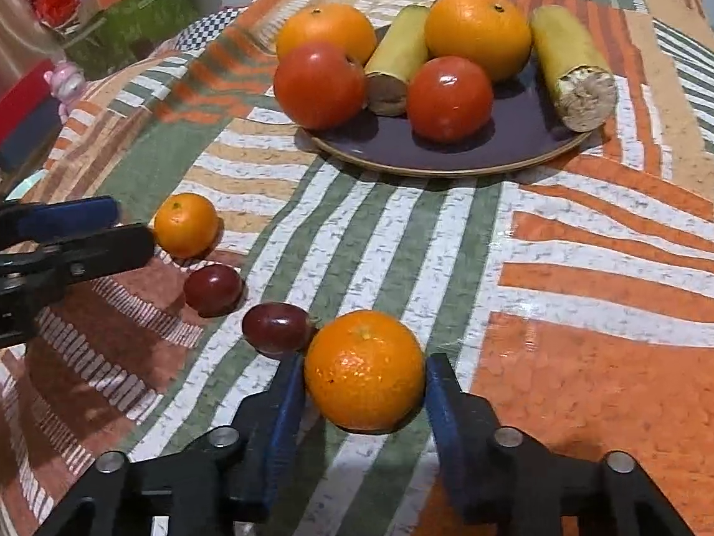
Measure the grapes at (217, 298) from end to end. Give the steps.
Real size ≈ 2.3 cm
Edge pixels: (203, 266), (226, 316)
Size in pixels = √((226 − 203)² + (316 − 266)²) = 55 px
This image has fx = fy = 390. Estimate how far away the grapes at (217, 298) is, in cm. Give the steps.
Depth = focal length × real size ÷ size in pixels = 390 × 2.3 ÷ 55 = 16.3 cm
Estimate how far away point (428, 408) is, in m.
0.10
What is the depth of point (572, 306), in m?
0.12
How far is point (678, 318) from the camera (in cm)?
10.8
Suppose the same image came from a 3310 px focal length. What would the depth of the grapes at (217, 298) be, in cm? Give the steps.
Depth = focal length × real size ÷ size in pixels = 3310 × 2.3 ÷ 55 = 138.4 cm
